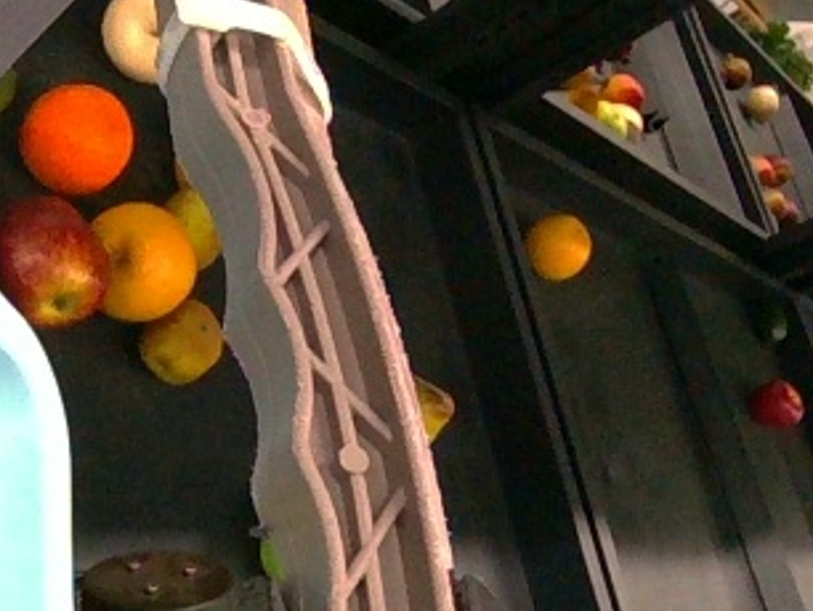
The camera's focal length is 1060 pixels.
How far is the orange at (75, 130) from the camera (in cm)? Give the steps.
True size ≈ 7.7 cm
Edge pixels: (75, 83), (75, 195)
Size in the image = 195 - 83 = 112 px
Distance from the camera = focal length · true size / size in the image = 1060 · 7.7 / 112 = 72.9 cm
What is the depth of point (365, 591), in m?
0.088
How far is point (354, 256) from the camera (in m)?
0.109
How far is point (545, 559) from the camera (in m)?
1.004
